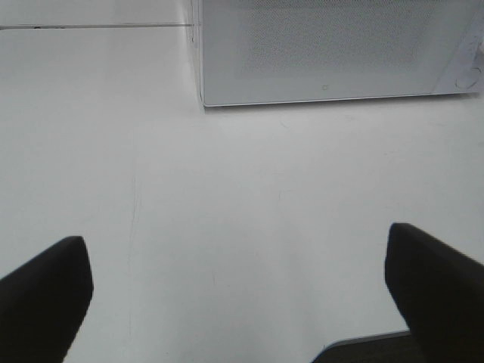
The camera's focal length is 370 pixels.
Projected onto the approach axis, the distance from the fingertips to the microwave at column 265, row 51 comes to 38.8 cm.
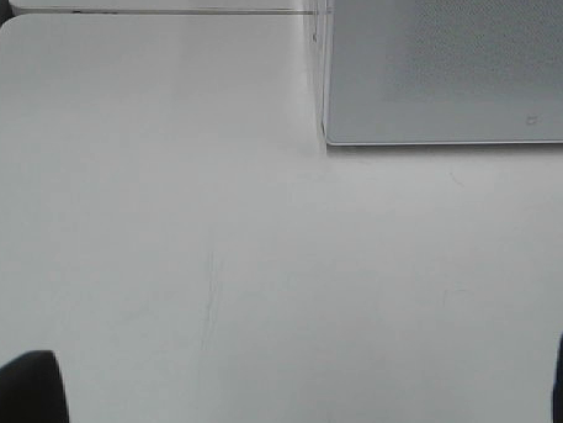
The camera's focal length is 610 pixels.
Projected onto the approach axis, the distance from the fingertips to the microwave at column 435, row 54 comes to 38.7 cm.
